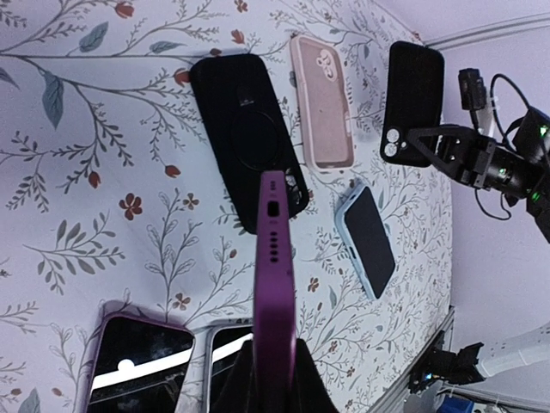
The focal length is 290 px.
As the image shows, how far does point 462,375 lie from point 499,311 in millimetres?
262

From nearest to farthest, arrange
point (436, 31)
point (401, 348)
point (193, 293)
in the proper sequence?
1. point (193, 293)
2. point (401, 348)
3. point (436, 31)

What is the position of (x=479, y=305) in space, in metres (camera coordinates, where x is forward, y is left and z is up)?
(0.633, -0.568, -0.280)

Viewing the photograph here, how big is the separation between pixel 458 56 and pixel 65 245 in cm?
87.6

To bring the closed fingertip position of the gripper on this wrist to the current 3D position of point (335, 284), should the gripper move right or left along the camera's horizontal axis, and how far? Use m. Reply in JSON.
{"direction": "right", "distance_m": 0.072}

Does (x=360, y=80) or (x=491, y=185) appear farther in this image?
(x=360, y=80)

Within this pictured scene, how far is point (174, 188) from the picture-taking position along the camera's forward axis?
203 mm

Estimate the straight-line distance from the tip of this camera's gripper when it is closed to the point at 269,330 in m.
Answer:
0.043

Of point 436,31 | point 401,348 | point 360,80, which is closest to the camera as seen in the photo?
point 360,80

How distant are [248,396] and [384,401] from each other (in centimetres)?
52.9

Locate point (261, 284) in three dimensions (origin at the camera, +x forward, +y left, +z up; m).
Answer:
(0.062, 0.002, -0.018)

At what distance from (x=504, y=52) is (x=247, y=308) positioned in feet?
2.661

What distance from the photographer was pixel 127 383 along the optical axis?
162mm

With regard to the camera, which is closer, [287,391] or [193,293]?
[287,391]

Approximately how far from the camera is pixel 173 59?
20.0cm

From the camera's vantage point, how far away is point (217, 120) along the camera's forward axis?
0.213m

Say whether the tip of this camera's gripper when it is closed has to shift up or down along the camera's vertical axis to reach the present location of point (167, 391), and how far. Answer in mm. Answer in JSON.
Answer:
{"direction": "down", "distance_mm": 90}

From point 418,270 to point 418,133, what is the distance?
0.293m

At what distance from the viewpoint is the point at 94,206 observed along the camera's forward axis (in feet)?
0.542

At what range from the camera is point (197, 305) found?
0.212m

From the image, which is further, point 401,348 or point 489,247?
point 489,247

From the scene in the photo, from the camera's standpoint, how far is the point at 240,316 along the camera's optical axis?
237 millimetres

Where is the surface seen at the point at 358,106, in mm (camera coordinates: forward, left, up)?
(362, -114, 127)

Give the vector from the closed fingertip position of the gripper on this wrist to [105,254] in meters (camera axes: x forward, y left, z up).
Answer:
(0.075, 0.110, 0.018)

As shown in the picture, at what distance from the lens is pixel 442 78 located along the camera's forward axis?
298mm

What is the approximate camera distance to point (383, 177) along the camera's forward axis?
39.8 centimetres

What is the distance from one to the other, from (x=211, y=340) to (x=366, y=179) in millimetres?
268
